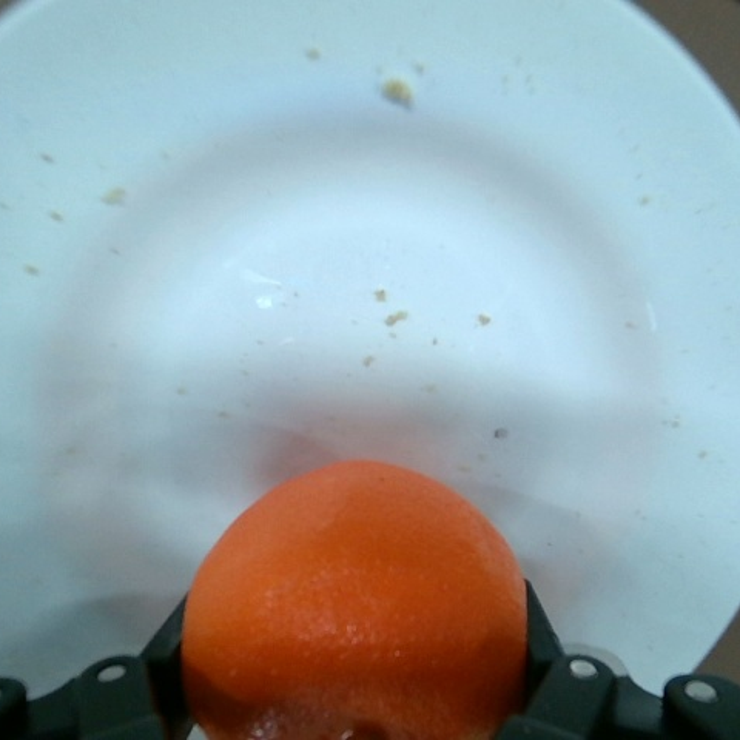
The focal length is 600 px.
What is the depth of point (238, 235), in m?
0.144
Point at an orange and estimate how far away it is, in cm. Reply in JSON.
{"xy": [356, 612], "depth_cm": 10.7}
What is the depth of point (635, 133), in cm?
14.1
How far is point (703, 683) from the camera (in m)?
0.102
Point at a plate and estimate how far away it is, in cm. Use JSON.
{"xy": [230, 247], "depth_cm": 14.4}
